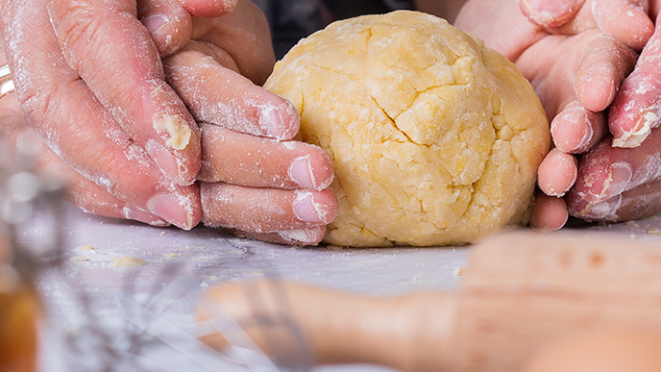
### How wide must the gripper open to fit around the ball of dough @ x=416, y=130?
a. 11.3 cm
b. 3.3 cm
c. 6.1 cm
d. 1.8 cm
a.

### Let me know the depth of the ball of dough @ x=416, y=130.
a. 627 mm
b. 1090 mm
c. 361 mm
a.

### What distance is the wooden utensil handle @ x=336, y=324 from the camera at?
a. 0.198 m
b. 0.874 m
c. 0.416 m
c.

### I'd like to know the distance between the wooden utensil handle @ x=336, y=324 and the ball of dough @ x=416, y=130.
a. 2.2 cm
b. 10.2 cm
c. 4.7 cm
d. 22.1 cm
d.

